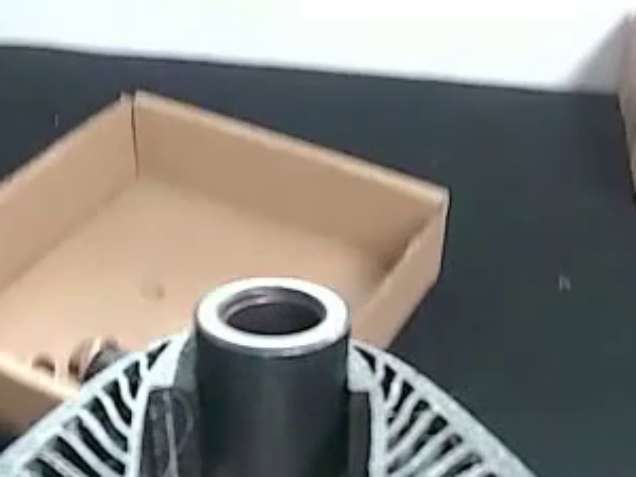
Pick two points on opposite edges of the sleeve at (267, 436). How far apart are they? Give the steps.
Actual span ≈ 1.9 cm
Opposite edges: (200, 436), (346, 436)
Span in the image = 346 - 200 = 146 px
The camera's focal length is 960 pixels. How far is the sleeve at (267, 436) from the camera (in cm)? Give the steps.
Distance = focal length × actual span / span in the image = 960 × 1.9 / 146 = 12.5 cm
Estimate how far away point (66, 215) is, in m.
0.430
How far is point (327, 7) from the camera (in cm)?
53.7
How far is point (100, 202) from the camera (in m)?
0.447
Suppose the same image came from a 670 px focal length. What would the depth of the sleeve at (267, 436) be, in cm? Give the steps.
Distance = focal length × actual span / span in the image = 670 × 1.9 / 146 = 8.7 cm
